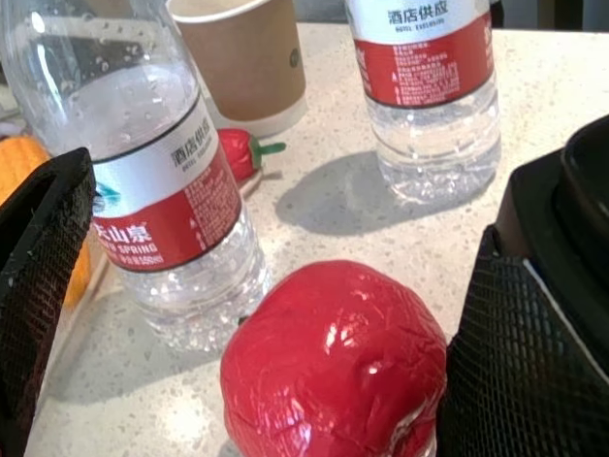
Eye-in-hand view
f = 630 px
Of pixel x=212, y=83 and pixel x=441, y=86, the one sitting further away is pixel x=212, y=83.
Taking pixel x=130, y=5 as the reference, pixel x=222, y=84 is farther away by 19 centimetres.
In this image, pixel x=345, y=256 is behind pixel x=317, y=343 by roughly 12 centimetres.
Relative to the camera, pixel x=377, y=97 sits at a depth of 30 centimetres.
